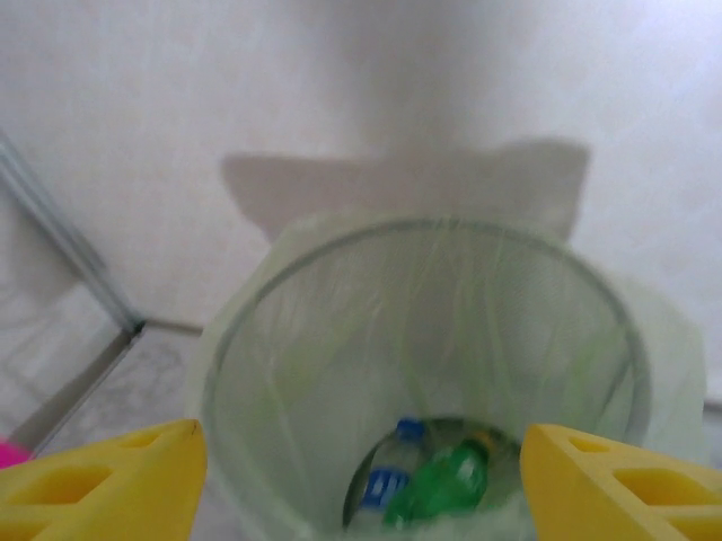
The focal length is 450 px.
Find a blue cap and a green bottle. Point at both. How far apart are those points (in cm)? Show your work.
Blue cap: pixel (410, 428), depth: about 50.8 cm
Green bottle: pixel (447, 485), depth: about 42.0 cm
Difference across the image: about 3.5 cm
Depth difference = 50.8 - 42.0 = 8.8 cm
Distance = sqrt(difference across the image^2 + depth difference^2) = sqrt(3.5^2 + 8.8^2) = 9.5 cm
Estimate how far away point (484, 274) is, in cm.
36.3
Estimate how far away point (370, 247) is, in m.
0.38
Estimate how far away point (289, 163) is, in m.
0.46
